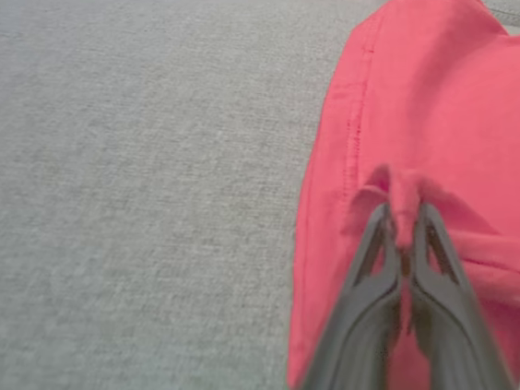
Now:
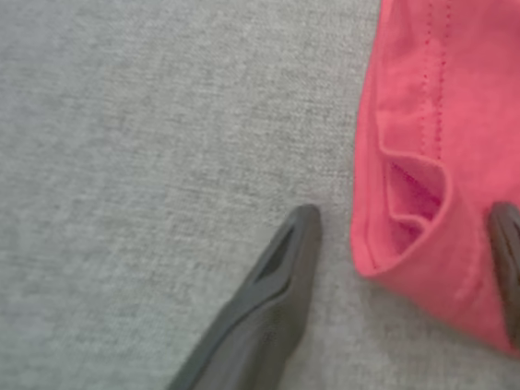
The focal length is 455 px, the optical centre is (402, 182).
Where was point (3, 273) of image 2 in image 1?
[42, 310]
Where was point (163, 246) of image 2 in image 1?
[155, 290]
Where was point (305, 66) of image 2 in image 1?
[260, 160]
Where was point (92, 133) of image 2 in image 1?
[103, 213]
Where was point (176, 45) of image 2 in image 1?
[164, 147]
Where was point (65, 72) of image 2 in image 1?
[81, 168]
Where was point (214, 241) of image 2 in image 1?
[191, 285]
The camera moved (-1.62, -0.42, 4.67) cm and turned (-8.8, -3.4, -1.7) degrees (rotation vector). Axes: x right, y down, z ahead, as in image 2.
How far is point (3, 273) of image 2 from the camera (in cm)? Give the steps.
In image 1: (42, 310)
Lens distortion: too large to triangulate
Depth ~ 8.2 cm
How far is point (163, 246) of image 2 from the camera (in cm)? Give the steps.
In image 1: (155, 290)
Lens distortion: small
With the camera's turn undone = (155, 290) rotated by (8.8, 3.4, 1.7) degrees = (192, 210)
Shift in y = 210 - 246 = -36 px
Pixels from centre = 210 - 182 = 28 px
Depth = (focal length * move down - pixels from centre * move ahead) / shift = (455 * (-0.42) - 28 * 4.67) / (-36) = (-191.1 - 130.76) / (-36) = -321.86 / (-36) = 8.9 cm
